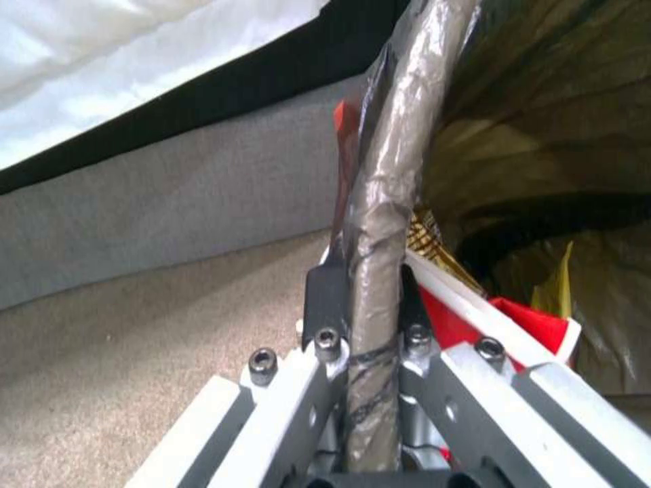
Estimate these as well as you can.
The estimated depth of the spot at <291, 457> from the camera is 7.9 centimeters.
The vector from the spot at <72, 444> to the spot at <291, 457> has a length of 46.0 centimeters.
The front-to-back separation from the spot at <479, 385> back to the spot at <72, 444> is 31.7 centimeters.
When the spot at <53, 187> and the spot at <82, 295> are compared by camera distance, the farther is the spot at <82, 295>.
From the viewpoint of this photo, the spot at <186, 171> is 45.6 centimeters away.
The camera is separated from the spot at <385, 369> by 9.8 centimeters.
